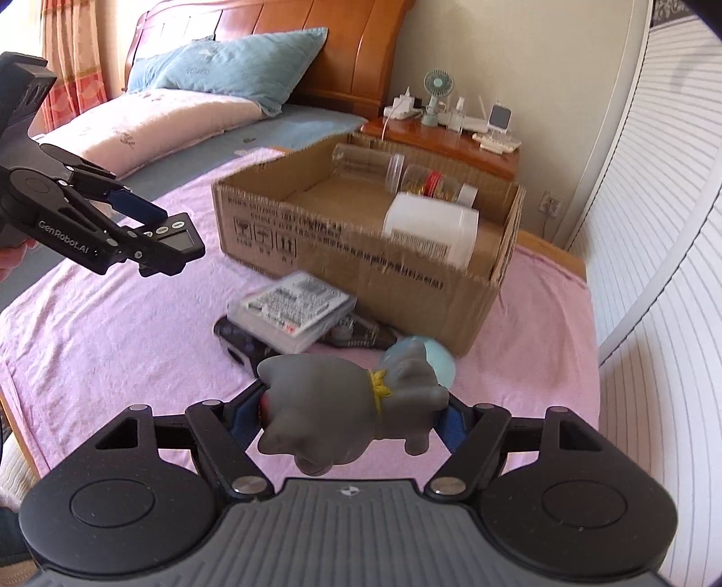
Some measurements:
1. Give me the range from the camera to the toy elephant at (348,413). Use inches. No need to be exact.
About 4 inches.
2. Order the surface at (202,315) and the surface at (440,65) by distance to the camera: which is closest?
The surface at (202,315).
3. Please estimate how far the toy elephant at (348,413) lies from the surface at (467,216). Use inches. No need to be exact.
About 10 inches.
